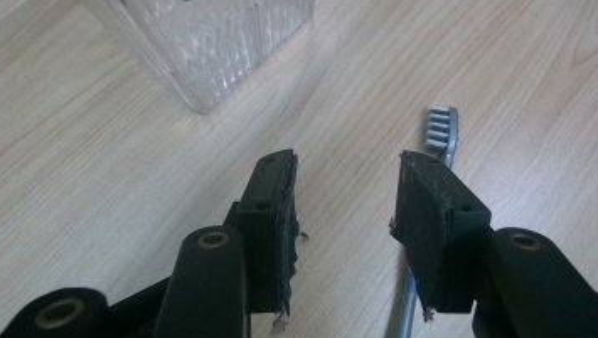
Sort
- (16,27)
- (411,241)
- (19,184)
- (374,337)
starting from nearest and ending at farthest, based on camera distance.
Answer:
(411,241), (374,337), (19,184), (16,27)

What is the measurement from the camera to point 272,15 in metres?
0.192

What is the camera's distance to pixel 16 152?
8.25 inches

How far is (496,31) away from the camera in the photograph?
0.231 metres

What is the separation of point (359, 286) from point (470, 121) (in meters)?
0.117

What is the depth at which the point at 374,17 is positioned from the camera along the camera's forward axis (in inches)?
9.17

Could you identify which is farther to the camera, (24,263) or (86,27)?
(86,27)

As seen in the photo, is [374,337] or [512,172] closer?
[374,337]

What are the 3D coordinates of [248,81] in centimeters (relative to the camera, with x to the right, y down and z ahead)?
(-3.0, -5.2, 22.1)

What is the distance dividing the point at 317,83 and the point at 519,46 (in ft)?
0.439

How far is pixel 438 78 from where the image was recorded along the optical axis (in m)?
0.222

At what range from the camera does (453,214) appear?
7.3 cm

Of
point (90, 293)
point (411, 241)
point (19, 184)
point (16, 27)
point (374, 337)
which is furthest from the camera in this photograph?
point (16, 27)

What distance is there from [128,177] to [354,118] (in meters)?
0.132

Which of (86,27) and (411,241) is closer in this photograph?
(411,241)

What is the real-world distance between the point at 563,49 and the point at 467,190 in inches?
8.46

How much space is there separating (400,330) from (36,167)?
215 mm

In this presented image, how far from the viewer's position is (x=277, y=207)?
79 mm

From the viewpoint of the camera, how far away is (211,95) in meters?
0.202

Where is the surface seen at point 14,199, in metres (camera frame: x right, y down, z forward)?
(-0.154, 0.016, 0.203)

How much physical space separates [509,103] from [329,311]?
0.164 meters

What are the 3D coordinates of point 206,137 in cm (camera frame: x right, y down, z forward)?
(-5.3, -1.8, 21.2)

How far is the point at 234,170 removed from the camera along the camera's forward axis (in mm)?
206
